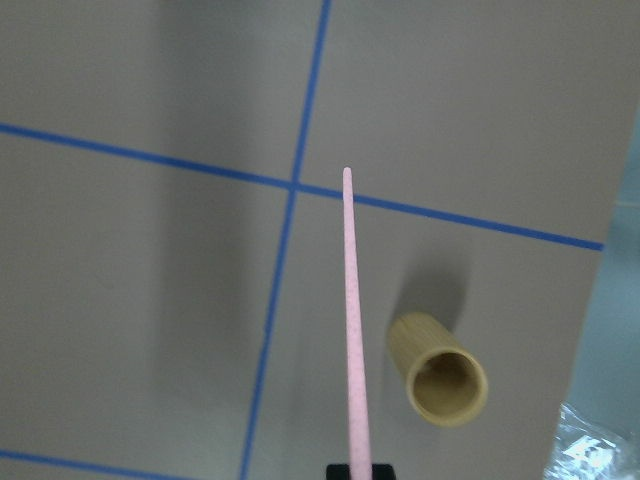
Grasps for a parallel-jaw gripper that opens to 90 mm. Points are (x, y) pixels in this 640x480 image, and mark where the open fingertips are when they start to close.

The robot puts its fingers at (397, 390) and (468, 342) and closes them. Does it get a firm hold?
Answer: Yes

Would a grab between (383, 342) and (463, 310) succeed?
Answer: No

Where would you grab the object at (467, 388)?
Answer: [[402, 397], [472, 348]]

